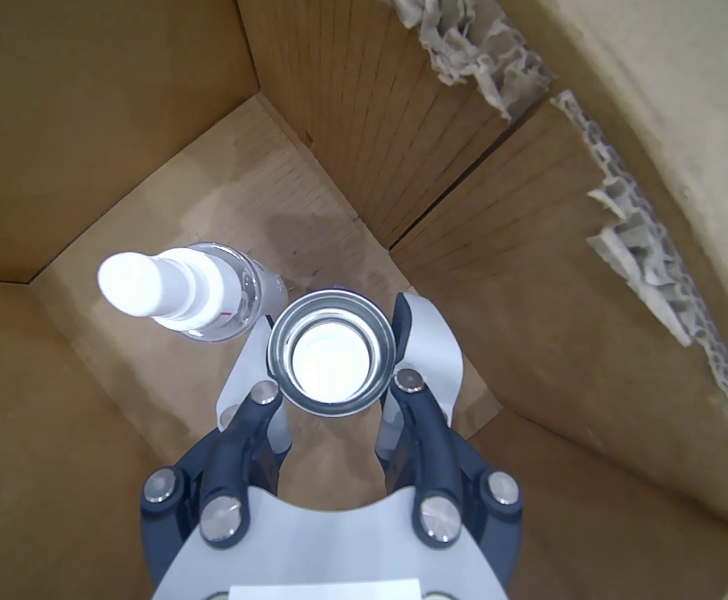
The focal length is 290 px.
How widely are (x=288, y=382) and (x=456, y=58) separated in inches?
3.76

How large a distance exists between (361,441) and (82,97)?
25.1 cm

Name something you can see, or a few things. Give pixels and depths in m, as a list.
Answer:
- spray bottle (190, 288): 0.081 m
- can (332, 358): 0.090 m

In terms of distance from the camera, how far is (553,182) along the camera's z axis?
0.215 ft

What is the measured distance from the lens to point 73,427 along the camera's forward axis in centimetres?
15.5

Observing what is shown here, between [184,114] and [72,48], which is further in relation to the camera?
[184,114]

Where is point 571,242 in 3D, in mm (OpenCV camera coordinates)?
(50, -14, 72)

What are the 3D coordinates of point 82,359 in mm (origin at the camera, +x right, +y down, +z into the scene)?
(-197, 42, 186)

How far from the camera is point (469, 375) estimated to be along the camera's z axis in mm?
208

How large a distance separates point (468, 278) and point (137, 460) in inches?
9.07

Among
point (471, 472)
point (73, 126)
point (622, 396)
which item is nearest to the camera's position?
point (471, 472)

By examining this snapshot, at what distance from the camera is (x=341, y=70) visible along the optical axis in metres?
0.101

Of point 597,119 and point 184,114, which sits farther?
point 184,114

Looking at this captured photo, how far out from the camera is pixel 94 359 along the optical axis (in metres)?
0.187

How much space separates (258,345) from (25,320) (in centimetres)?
20.2

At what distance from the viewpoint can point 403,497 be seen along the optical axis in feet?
0.199

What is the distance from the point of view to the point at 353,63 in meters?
0.093

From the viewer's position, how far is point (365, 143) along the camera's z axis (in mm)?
125
